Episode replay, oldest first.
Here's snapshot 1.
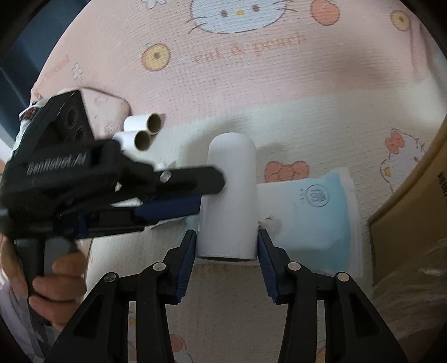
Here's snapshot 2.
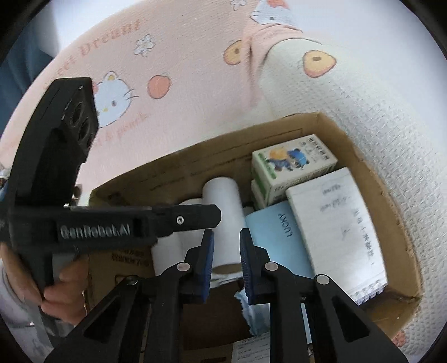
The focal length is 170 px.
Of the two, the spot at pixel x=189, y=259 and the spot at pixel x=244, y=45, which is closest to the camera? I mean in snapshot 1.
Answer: spot at pixel x=189, y=259
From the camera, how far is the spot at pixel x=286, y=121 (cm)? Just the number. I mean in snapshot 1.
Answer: 28.4
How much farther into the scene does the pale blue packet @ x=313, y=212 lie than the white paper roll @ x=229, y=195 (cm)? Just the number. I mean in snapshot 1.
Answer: 8.4
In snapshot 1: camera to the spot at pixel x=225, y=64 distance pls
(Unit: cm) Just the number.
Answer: 27.0
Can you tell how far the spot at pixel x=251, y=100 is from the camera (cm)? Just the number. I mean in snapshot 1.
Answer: 30.3
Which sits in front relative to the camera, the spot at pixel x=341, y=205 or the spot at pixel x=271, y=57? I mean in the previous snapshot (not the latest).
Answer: spot at pixel x=341, y=205
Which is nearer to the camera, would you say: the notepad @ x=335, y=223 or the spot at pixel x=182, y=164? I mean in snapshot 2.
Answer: notepad @ x=335, y=223
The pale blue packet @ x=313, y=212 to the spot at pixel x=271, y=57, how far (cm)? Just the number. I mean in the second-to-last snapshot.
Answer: 28.3
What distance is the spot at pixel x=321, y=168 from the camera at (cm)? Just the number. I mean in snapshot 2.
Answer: 16.4
